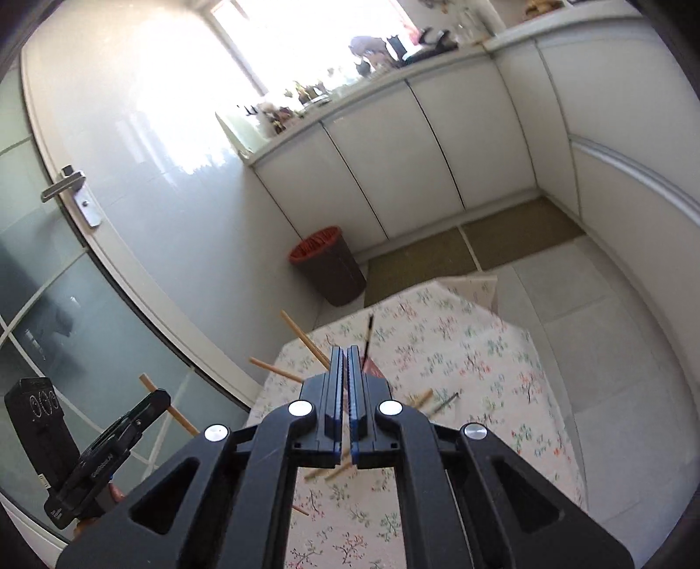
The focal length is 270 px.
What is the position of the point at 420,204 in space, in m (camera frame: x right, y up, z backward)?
(0.339, 0.383, -1.151)

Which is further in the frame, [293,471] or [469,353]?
[469,353]

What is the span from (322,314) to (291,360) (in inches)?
23.43

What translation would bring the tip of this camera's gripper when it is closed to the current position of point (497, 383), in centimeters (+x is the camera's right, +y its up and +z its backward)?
(23.6, -11.1, -22.6)

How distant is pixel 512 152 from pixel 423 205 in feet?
1.63

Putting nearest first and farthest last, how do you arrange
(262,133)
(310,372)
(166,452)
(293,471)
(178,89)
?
(293,471), (166,452), (310,372), (178,89), (262,133)

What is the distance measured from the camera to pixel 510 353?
378 mm

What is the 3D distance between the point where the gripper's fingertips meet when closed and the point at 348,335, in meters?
0.50

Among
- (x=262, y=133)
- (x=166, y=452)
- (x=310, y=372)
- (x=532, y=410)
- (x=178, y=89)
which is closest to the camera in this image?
(x=532, y=410)

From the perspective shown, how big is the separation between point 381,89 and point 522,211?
2.689ft

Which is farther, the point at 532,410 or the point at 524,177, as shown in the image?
the point at 524,177

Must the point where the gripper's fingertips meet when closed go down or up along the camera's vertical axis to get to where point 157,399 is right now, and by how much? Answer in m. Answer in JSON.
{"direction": "down", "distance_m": 0.054}

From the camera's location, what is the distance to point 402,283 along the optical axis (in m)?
1.12

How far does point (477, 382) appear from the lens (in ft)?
1.24

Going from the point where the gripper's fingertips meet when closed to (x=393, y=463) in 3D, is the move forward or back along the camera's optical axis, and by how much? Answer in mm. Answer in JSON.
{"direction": "back", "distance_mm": 60}

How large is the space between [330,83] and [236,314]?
1.46 metres

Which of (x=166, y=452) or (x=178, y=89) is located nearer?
(x=166, y=452)

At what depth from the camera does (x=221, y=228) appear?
0.88 meters

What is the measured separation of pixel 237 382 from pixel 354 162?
3.127ft

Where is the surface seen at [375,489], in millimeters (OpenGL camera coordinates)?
(45, -301, -323)

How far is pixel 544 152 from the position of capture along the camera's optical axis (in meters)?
0.73

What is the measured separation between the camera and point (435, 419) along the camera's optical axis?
0.37 metres

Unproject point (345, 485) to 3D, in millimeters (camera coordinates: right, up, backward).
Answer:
(1, -313, -348)

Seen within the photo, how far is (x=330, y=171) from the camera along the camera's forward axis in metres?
1.11

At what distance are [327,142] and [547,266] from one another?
0.99 m

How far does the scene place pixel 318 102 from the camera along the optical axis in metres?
1.28

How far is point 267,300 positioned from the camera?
1.00 m
